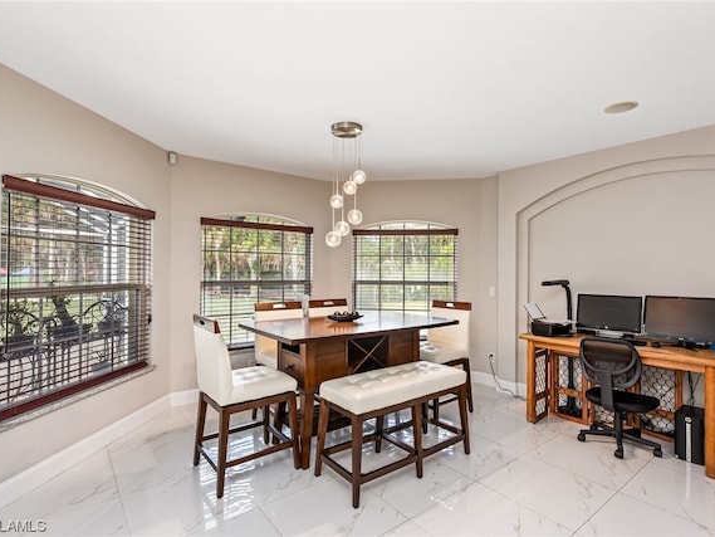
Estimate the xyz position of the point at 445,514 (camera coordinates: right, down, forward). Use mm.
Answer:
(493, 1374, 2208)

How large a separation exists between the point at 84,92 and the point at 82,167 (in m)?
0.52

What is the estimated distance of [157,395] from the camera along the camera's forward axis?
3.72m

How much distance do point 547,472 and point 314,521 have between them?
1.60 m

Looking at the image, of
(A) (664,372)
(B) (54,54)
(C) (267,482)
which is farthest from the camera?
(A) (664,372)

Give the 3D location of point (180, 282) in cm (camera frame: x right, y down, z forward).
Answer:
(-174, 14, 394)

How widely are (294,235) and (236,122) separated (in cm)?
191

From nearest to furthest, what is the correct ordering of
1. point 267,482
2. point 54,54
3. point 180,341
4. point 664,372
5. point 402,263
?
point 54,54 < point 267,482 < point 664,372 < point 180,341 < point 402,263

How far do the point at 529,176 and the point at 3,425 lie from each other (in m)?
4.66

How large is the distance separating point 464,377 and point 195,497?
6.15 feet

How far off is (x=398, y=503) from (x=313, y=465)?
702 millimetres

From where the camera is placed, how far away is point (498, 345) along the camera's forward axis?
454 cm

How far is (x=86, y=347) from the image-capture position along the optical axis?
2993 millimetres

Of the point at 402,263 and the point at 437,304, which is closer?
the point at 437,304

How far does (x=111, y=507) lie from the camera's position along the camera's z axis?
229 cm

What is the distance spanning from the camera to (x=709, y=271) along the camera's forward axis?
3.10 m

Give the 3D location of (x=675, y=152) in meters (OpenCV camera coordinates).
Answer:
(2.58, -0.94, 3.17)

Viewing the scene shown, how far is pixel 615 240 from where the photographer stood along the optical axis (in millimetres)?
3623

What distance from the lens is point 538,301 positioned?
4.19m

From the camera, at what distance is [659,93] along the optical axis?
8.13ft

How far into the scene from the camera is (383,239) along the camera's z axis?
200 inches

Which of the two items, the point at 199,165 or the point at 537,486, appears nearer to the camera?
the point at 537,486

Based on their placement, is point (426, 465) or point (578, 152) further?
point (578, 152)
